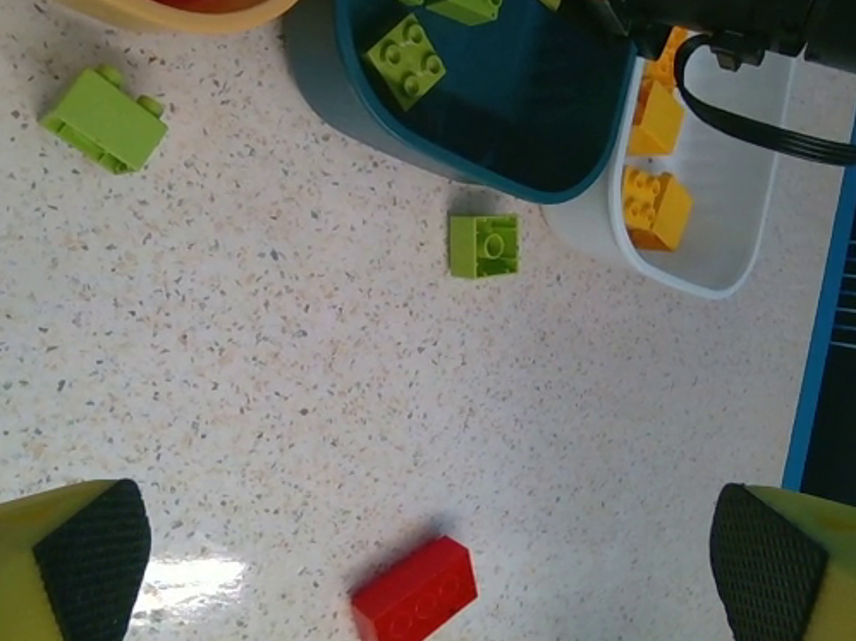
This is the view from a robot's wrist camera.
<question>Explaining to a person looking back at the camera: is the red lego at (428,586) on their right or left relative to the yellow lego at (654,200)?</question>
<answer>right</answer>
<question>Looking at this photo's reflection in a mirror, which side of the picture is the green lego at (116,128) on, left or right?</question>
<answer>right</answer>
<question>For 'the gripper does not have the green lego at (116,128) on its ___ side' to be inaccurate in the camera view, which word goes in the blank, right or left?</question>
<answer>left</answer>
<question>Assuming the lens faces south, is the yellow lego at (654,200) west or east of the red lego at (428,586)?</question>
<answer>west</answer>
<question>A horizontal line sweeps down the photo from the top edge. Which of the yellow lego at (654,200) or the red lego at (428,586) does it touch first?</question>
<answer>the yellow lego</answer>
